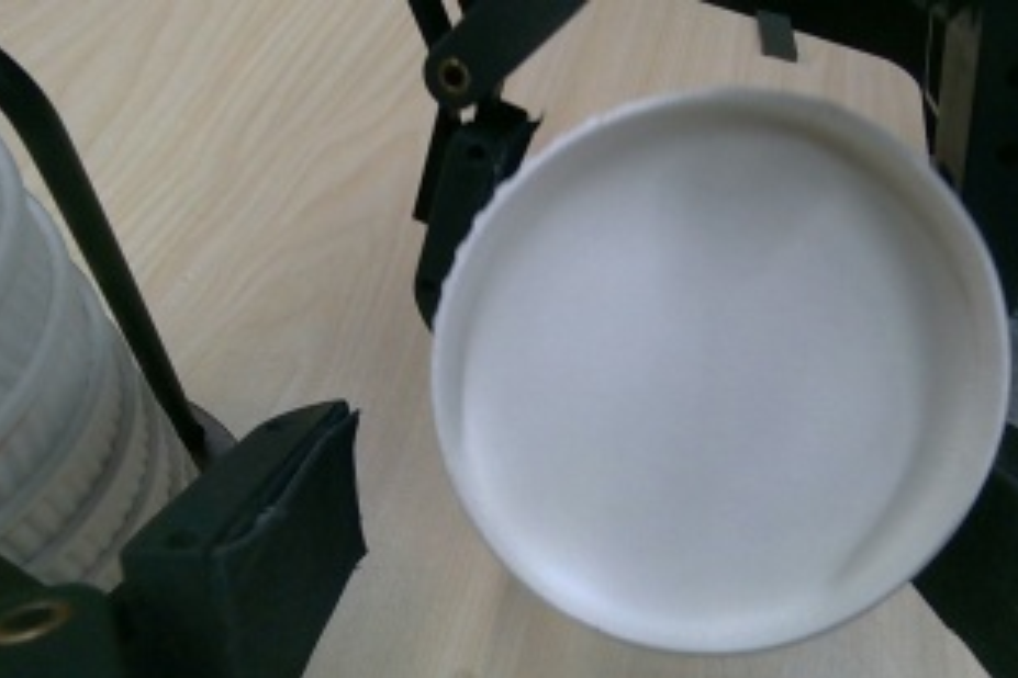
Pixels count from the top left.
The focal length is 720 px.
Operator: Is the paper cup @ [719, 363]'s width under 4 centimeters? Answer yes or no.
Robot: no
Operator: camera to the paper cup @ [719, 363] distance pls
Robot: around 0.073 meters
